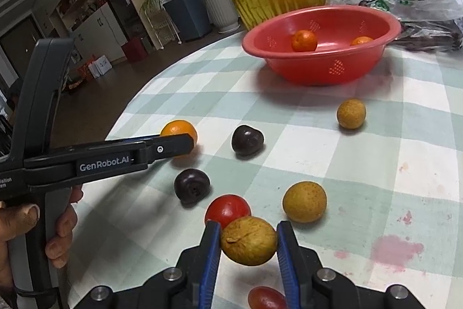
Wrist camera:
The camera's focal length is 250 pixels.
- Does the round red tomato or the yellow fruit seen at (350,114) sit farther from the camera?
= yellow fruit
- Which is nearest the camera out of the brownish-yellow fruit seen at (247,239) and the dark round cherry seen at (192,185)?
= brownish-yellow fruit
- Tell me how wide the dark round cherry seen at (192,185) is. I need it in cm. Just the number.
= 3.0
